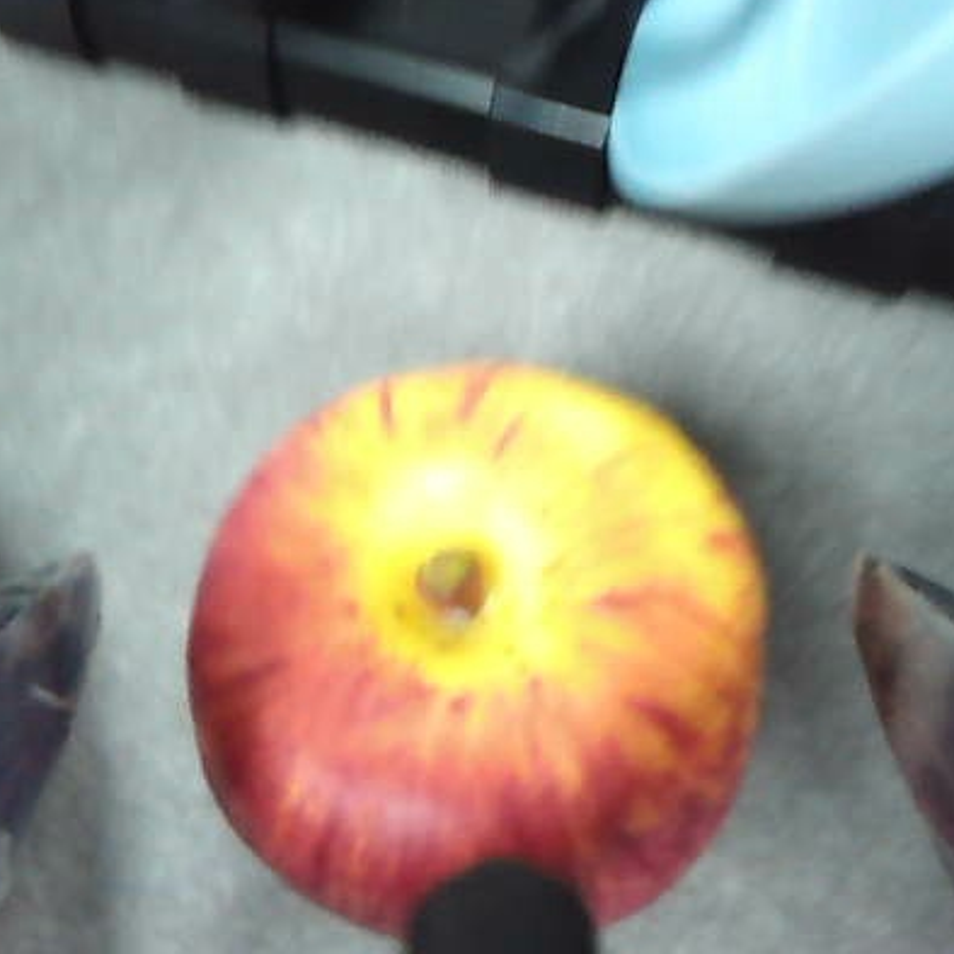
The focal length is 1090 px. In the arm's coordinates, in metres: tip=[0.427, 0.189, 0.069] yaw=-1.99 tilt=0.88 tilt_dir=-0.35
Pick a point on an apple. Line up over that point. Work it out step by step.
Apple: pixel (478, 640)
Spot straight below the gripper: (483, 580)
Error right in the image ≈ 0.000 m
Error up in the image ≈ -0.011 m
Image right, in the arm's axes = (cos(yaw), sin(yaw)) = (cos(-1.99), sin(-1.99)) = (-0.407, -0.913)
Image up, in the arm's axes = (-sin(yaw), cos(yaw)) = (0.913, -0.407)
Move = error right × image right + error up × image up = 0.000 × (-0.407, -0.913) + (-0.011) × (0.913, -0.407) = (-0.010, 0.004) m
Target = tip + move = (0.427, 0.189) + (-0.010, 0.004) = (0.417, 0.193) m
Length of the move = √((-0.010)² + 0.004²) = 0.011 m
Lined up to begin with (within 0.02 m)? 0.011 < 0.02, so yes
